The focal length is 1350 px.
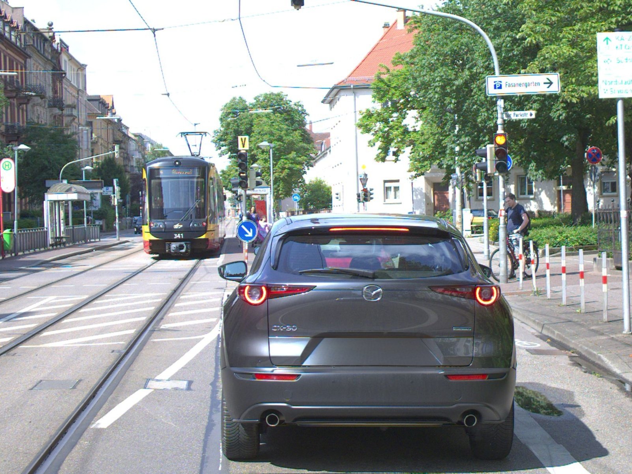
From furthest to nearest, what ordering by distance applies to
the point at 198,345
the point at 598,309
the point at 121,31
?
1. the point at 121,31
2. the point at 598,309
3. the point at 198,345

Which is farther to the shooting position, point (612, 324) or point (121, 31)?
point (121, 31)

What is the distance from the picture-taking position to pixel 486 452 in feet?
26.2

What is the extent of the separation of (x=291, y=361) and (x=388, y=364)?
0.56m

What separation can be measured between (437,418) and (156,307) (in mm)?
14415

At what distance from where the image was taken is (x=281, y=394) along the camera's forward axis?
7.68 meters

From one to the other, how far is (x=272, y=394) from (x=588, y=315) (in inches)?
462

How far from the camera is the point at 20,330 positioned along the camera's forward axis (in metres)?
18.1

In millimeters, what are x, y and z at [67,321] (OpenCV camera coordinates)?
(-3574, 1206, 19539)

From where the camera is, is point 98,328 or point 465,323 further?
point 98,328

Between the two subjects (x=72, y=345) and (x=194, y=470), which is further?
(x=72, y=345)

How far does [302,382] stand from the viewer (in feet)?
25.5

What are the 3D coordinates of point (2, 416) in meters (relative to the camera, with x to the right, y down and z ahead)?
(-2.40, 1.37, 10.41)

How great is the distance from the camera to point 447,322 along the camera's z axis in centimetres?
773

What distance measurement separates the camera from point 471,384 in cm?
765

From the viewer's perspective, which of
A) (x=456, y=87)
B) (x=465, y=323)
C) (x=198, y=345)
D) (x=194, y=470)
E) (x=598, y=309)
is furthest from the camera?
(x=456, y=87)

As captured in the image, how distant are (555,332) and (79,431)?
9.47 meters

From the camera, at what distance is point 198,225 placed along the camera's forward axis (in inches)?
1764

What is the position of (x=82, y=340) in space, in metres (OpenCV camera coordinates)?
(-2.79, 1.24, 16.27)

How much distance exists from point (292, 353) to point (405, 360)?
25.3 inches

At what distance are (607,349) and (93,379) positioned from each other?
226 inches

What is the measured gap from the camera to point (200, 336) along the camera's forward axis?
16727mm

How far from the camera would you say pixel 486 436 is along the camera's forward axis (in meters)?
8.28
